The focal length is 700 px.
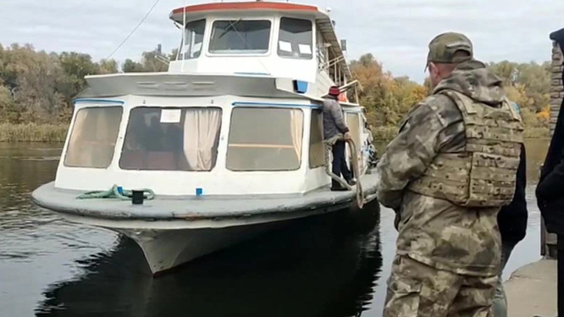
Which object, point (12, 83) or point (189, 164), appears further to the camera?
point (12, 83)

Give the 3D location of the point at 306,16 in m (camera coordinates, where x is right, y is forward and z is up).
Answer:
(0.40, 11.46, 2.30)

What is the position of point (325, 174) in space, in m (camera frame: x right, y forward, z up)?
(0.59, 9.59, -0.22)

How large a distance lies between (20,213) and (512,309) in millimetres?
11578

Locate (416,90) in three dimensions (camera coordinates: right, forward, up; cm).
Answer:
(1135, 6024, 574)

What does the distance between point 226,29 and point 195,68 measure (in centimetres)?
81

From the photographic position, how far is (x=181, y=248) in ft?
27.0

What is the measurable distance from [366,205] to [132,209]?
26.2 ft

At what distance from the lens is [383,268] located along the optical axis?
1027cm

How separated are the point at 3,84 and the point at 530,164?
48550mm

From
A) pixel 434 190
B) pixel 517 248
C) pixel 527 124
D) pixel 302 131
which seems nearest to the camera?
pixel 434 190

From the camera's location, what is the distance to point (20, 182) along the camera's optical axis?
20.5 meters

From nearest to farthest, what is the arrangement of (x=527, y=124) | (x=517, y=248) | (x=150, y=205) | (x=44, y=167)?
(x=150, y=205) < (x=517, y=248) < (x=44, y=167) < (x=527, y=124)

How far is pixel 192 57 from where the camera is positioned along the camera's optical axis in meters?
11.8

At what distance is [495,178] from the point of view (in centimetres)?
324

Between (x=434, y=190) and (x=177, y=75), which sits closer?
(x=434, y=190)

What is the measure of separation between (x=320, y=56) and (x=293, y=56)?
3.22 ft

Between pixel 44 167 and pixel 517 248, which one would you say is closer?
pixel 517 248

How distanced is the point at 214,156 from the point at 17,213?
25.5ft

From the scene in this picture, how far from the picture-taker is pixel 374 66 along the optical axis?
68713 millimetres

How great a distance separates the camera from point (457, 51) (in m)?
3.34

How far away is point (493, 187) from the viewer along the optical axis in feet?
10.6

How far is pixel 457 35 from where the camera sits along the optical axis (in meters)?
3.38
